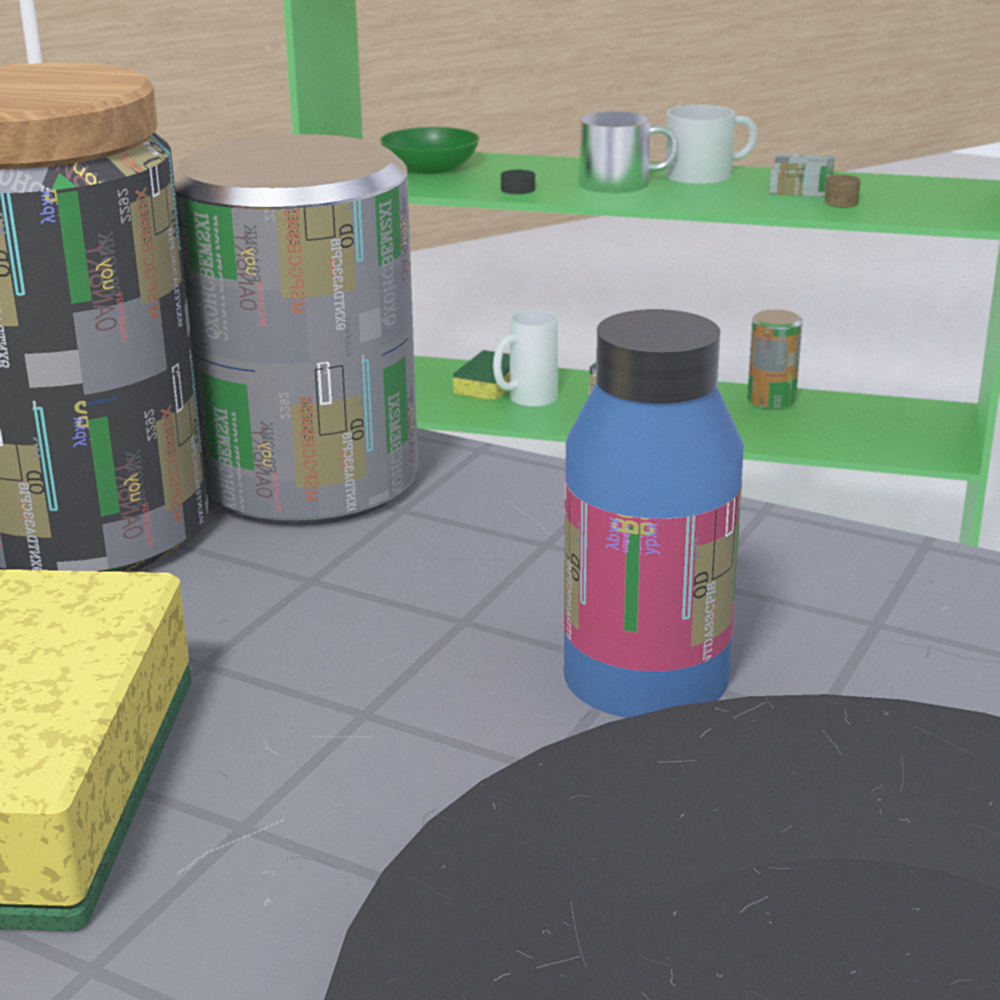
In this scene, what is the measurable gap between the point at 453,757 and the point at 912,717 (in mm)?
112

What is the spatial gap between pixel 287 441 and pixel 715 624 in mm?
157

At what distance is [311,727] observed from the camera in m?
0.405

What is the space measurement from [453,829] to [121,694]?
84 millimetres

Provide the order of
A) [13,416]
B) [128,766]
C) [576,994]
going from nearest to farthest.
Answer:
[576,994]
[128,766]
[13,416]

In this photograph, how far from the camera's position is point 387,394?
0.497 metres

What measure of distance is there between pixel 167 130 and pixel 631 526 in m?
3.178

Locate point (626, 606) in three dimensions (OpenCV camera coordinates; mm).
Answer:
(32, 27, 392)

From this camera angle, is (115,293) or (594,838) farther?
(115,293)

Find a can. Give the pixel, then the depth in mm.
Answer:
[300, 324], 472 mm

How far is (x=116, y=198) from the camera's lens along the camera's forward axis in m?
0.429

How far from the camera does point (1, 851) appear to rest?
1.075 feet

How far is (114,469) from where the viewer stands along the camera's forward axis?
1.500 ft

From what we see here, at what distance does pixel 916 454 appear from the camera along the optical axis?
198.3 cm

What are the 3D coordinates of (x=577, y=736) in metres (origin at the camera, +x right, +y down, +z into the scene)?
(0.018, 0.056, 0.370)

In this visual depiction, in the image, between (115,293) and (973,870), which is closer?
(973,870)

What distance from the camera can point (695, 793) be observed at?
360 mm

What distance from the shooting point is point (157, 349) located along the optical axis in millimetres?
455
